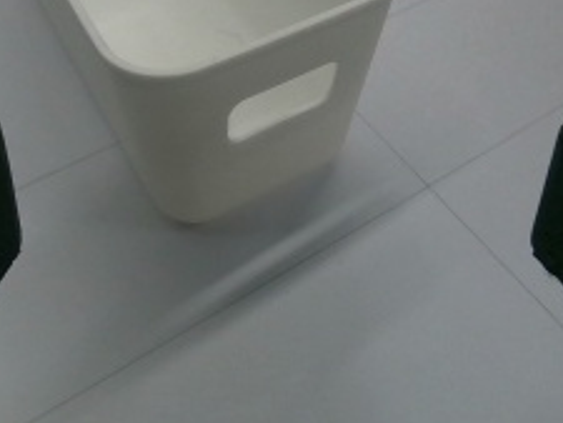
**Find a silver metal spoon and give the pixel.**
No silver metal spoon in view, so I can't say.

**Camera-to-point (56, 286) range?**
About 20.6 cm.

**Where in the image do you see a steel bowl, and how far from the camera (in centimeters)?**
I can't answer that: there isn't a steel bowl in the photo.

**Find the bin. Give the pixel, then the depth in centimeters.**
(211, 41), 27.5 cm

